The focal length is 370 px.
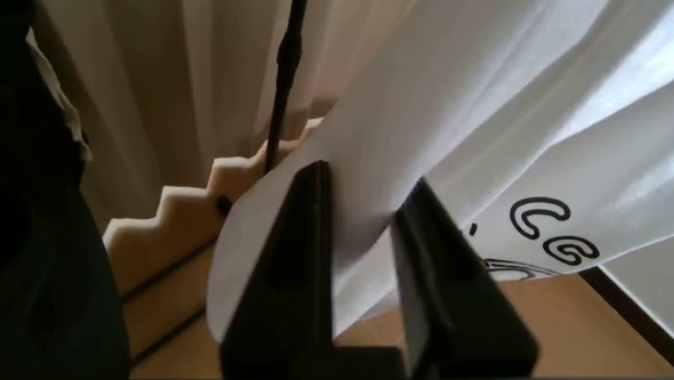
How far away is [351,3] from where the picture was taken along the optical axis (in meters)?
1.006

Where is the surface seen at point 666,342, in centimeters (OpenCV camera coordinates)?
(109.4, 50.9, 126.2)

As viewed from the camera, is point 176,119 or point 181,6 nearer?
point 181,6

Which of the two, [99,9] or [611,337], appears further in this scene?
[611,337]

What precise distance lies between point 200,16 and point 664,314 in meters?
1.638

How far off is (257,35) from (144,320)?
827 mm

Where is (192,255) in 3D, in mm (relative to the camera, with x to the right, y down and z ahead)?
(-454, 203, 1145)

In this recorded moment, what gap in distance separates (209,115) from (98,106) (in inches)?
13.70

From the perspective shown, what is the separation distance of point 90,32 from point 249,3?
0.318m

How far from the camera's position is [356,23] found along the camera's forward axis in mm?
1103

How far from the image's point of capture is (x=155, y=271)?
1.098m

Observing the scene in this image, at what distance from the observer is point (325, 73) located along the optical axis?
1219 mm

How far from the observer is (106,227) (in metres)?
1.084

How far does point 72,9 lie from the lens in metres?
0.533

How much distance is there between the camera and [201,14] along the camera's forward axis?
2.397 ft

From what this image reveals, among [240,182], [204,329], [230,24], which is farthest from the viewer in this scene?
[240,182]

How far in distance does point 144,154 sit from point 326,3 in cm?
60.9

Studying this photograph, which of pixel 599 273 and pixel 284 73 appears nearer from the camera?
pixel 284 73

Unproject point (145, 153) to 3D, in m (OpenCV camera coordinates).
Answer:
(-0.500, -0.095, 0.948)

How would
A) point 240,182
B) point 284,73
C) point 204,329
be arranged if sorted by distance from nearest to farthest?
1. point 284,73
2. point 204,329
3. point 240,182

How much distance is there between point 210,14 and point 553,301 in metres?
1.434

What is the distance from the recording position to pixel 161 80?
2.580ft

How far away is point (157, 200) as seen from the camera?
114.5cm
